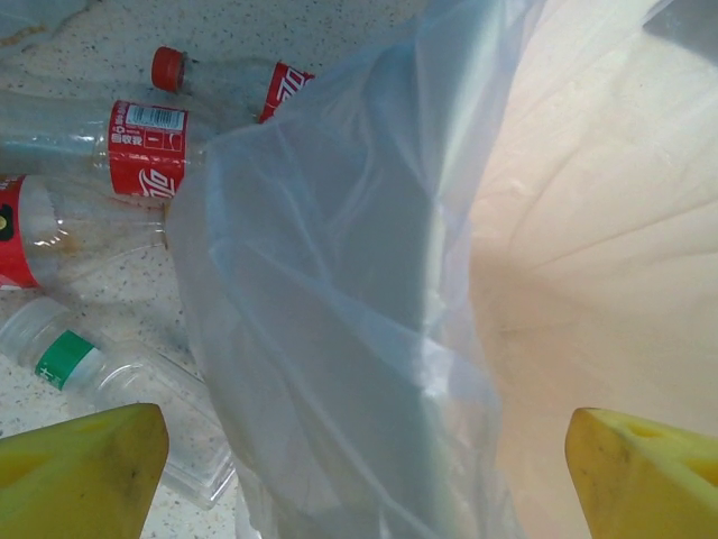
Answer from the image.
distance from camera to the surface at <302, 47>? (Unit: cm) Round it. Around 40 centimeters
If I'm looking through this camera, how far away is the surface at <192, 125>? (Unit: cm) Round it. Around 29 centimeters
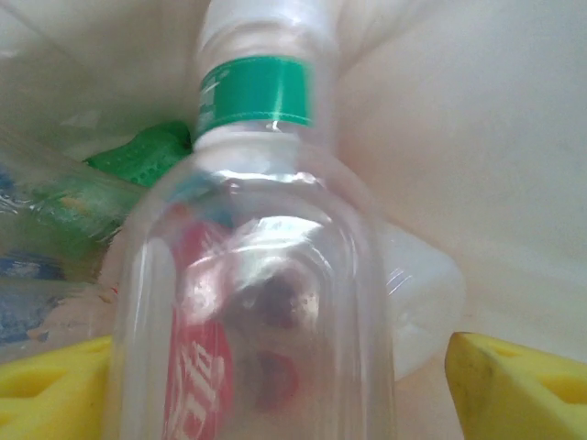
distance from camera to the surface at <79, 139>? (Unit: cm) Round it. Around 30 centimeters
If I'm looking through this camera, how far away is the surface at <39, 369>? (Unit: cm) Round it. Around 7 centimeters
